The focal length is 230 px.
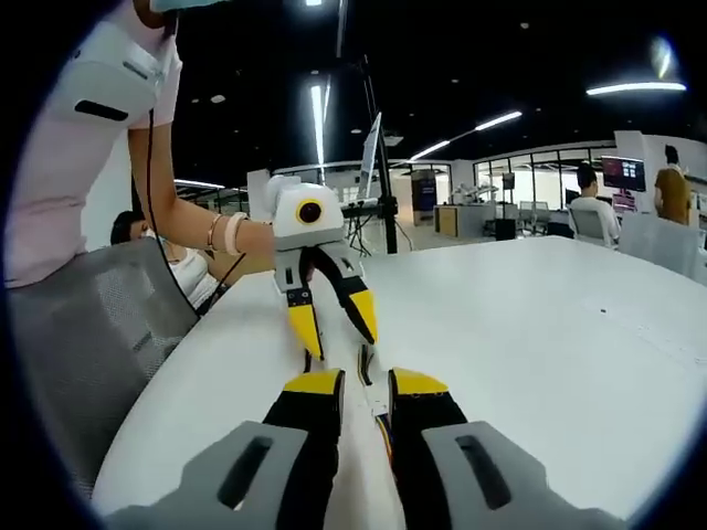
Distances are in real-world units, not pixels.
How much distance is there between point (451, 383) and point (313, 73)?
3.107m

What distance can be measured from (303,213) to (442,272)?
32.2 cm

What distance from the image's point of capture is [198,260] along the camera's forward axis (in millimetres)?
765

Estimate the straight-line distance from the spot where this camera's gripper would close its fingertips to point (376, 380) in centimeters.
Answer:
6.7

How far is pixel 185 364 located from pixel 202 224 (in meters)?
0.198

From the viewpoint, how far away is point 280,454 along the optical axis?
0.145ft

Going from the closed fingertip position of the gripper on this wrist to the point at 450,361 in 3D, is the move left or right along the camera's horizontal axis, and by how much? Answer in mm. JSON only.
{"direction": "right", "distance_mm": 70}

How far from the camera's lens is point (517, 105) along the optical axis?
8.346 feet

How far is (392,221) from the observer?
0.766 m

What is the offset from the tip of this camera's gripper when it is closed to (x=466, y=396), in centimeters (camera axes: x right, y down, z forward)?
(6.9, 4.2, 1.8)

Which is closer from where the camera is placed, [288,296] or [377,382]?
[377,382]

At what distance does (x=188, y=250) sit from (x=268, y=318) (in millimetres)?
721

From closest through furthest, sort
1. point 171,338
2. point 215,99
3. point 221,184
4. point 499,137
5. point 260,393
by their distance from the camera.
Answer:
point 260,393
point 171,338
point 215,99
point 499,137
point 221,184

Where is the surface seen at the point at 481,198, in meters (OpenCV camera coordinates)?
(2.832, -1.685, 4.809)

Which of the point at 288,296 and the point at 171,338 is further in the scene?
the point at 171,338

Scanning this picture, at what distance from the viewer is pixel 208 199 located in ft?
16.098

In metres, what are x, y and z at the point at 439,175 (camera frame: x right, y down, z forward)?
(1.975, -2.397, 5.339)

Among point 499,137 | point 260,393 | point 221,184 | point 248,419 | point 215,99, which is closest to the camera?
point 248,419

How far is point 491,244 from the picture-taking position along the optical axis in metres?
0.657

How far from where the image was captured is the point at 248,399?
15.9cm

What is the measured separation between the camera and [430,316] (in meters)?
0.281

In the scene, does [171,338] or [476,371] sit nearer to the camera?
[476,371]

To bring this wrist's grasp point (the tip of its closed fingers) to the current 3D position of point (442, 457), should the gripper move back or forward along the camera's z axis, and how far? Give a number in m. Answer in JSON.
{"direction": "back", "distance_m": 0.081}

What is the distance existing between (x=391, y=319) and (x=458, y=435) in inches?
9.07

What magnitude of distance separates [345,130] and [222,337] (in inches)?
192.41

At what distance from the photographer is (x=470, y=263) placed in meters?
0.485

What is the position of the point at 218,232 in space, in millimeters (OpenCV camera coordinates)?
(-200, -52, 279)
